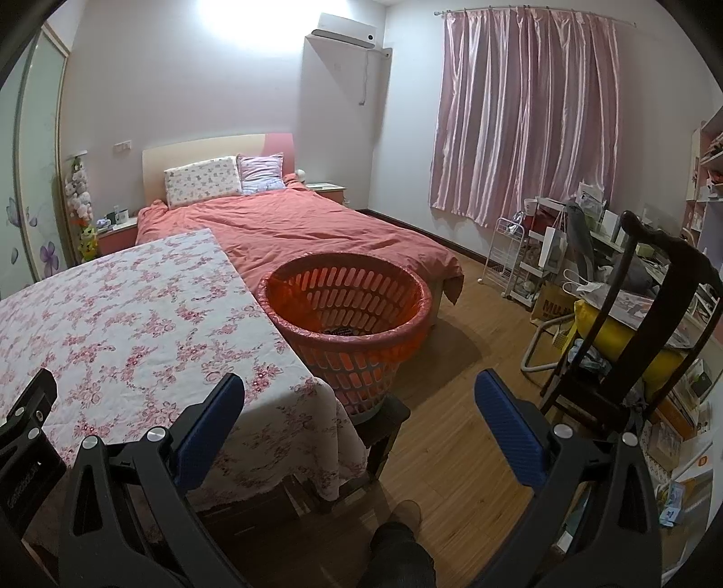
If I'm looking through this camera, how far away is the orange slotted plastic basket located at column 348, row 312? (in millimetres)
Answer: 595 millimetres.
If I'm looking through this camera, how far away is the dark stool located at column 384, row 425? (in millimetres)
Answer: 504 millimetres.
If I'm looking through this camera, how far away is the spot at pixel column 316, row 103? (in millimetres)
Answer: 2397 millimetres.
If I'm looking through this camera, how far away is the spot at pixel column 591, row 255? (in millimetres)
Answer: 890 millimetres.
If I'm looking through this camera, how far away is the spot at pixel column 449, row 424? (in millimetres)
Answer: 973 millimetres.
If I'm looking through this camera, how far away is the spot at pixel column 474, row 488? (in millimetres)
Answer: 724 millimetres.
